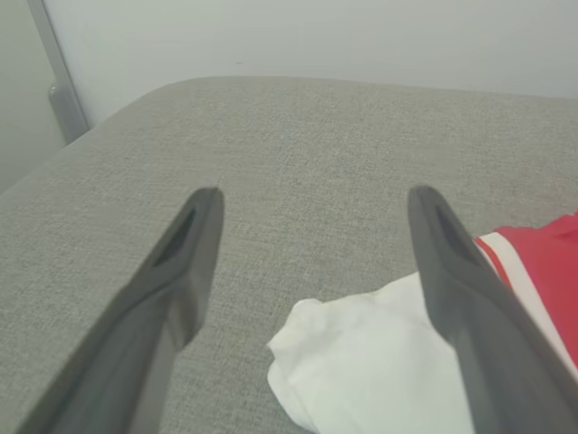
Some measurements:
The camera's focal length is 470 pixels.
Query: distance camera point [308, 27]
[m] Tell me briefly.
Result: The camera sees point [308, 27] at a depth of 0.640m.
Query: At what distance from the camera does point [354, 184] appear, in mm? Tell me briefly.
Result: The camera is separated from point [354, 184] by 312mm.
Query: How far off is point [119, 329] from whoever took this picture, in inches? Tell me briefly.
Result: The estimated depth of point [119, 329] from the camera is 2.9in.
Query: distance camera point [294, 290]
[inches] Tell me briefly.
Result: In this image, the depth of point [294, 290] is roughly 9.9in.
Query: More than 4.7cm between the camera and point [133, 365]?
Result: Yep.
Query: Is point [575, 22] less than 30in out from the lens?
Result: Yep.
